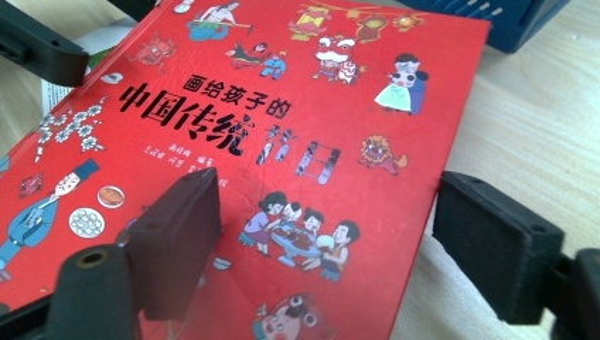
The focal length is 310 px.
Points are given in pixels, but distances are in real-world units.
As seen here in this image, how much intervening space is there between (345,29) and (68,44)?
11.8cm

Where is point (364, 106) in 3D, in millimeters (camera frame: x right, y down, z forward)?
(23, -22, 108)

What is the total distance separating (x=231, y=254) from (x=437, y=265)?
7.7cm

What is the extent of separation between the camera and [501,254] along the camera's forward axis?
65 mm

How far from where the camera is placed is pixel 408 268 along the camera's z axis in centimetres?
8.0

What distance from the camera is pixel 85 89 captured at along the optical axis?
14.7 centimetres

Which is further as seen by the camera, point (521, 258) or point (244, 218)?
point (244, 218)

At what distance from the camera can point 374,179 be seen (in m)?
0.094

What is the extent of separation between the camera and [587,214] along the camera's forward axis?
11.5 centimetres

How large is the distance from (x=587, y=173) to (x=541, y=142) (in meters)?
0.020

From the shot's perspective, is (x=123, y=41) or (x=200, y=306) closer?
(x=200, y=306)

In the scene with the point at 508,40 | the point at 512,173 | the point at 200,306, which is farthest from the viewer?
the point at 508,40

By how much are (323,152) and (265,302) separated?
1.91 inches

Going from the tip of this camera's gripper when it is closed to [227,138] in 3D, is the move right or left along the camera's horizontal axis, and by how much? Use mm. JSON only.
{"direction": "left", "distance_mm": 35}

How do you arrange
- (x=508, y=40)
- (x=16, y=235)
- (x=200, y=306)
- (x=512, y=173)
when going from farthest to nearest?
1. (x=508, y=40)
2. (x=512, y=173)
3. (x=16, y=235)
4. (x=200, y=306)

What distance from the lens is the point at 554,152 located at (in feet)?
0.418

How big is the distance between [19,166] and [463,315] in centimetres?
17.6

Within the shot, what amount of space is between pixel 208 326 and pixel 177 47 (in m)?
0.134

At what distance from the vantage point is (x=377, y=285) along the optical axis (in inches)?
3.10

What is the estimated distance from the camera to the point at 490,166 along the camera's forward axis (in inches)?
5.08

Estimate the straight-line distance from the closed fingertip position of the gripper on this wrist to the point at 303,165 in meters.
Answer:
0.017

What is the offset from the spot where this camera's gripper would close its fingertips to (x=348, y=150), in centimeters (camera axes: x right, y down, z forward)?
(0.7, -1.3, -1.2)

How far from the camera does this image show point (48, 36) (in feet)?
0.386

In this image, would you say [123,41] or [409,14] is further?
[123,41]

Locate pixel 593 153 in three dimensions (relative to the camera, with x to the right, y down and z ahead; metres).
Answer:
(0.120, -0.006, 0.125)

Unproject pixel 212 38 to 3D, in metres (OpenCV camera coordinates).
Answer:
(-0.044, -0.066, 0.155)

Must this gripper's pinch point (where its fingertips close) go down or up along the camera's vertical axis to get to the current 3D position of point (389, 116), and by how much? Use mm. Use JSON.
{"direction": "up", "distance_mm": 24}
